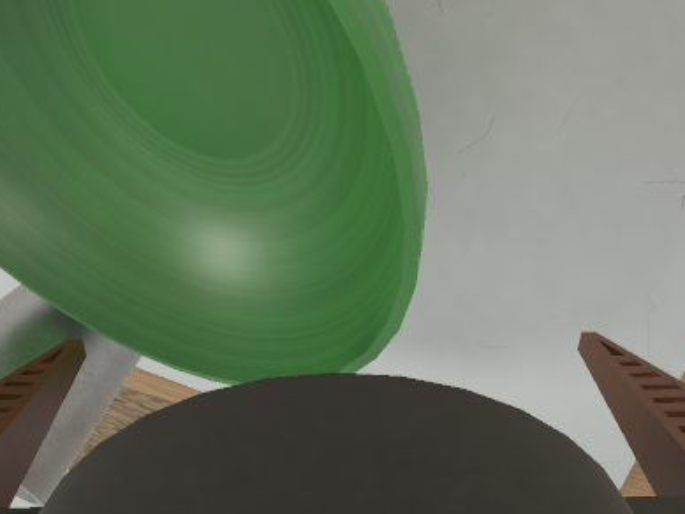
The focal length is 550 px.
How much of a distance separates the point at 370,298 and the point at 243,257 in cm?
6.9

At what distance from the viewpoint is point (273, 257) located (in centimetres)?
19.0

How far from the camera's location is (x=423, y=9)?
12.8cm

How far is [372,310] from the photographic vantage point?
143 mm

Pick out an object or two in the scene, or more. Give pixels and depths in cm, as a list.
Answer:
- bowl (164, 120): 18.7 cm

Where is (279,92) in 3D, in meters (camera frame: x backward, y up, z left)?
(-0.158, 0.048, 0.018)

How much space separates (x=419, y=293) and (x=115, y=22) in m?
0.135

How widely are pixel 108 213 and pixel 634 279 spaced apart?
0.599ft

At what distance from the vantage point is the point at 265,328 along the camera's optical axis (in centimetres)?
18.7

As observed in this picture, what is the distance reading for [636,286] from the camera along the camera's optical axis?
0.159 meters

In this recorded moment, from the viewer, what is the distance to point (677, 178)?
13.1cm

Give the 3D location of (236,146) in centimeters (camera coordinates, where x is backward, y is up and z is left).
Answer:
(-18.1, 3.7, 3.5)

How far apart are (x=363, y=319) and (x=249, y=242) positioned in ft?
0.220

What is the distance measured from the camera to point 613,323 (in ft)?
0.565

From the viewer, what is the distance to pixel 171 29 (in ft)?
0.518
